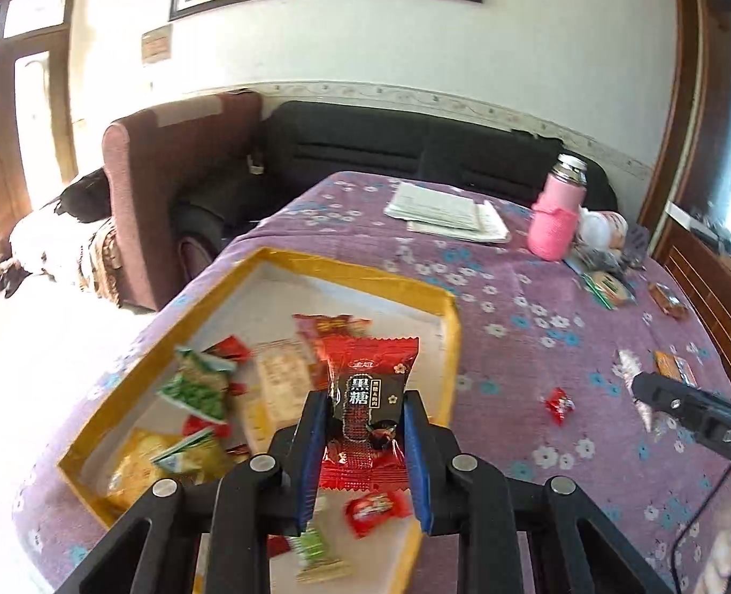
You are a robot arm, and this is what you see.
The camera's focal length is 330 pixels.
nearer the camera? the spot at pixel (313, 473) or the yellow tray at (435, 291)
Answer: spot at pixel (313, 473)
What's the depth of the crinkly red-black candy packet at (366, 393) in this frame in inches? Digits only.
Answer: 4.5
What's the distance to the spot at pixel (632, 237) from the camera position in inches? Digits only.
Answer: 17.7
